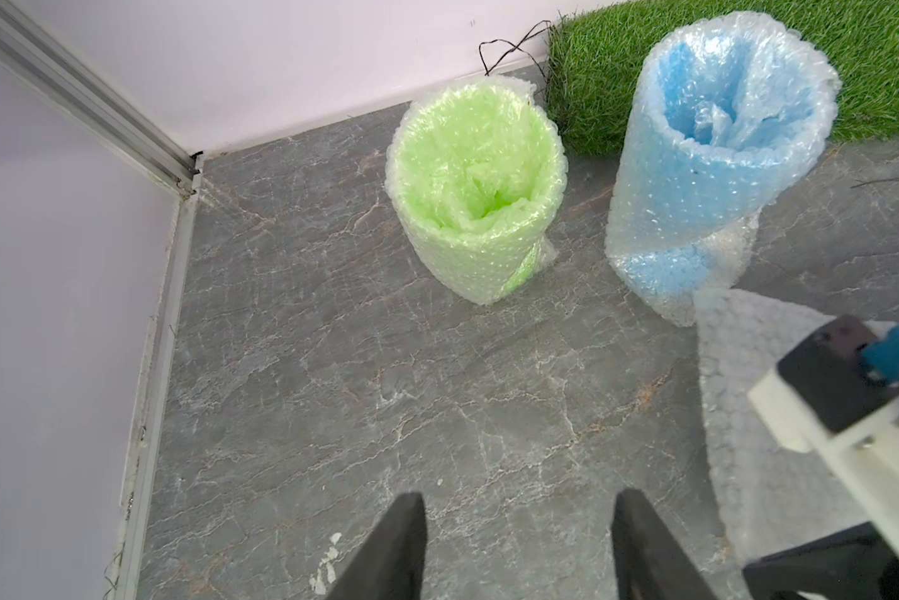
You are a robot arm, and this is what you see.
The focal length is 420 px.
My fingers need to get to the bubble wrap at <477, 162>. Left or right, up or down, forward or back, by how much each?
left: 1.9 cm, then up: 3.2 cm, then forward: 18.7 cm

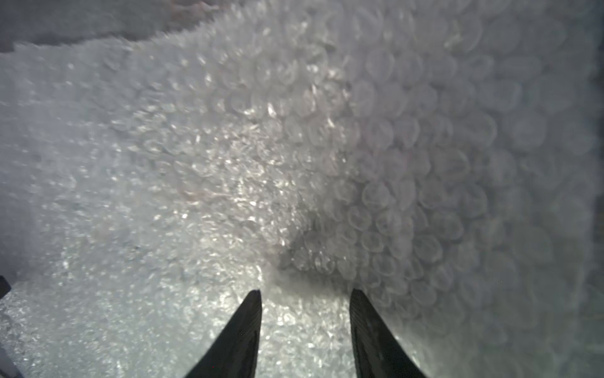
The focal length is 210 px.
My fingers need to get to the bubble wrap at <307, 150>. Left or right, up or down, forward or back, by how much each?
right: 0.1 cm, then up: 5.8 cm, then forward: 2.8 cm

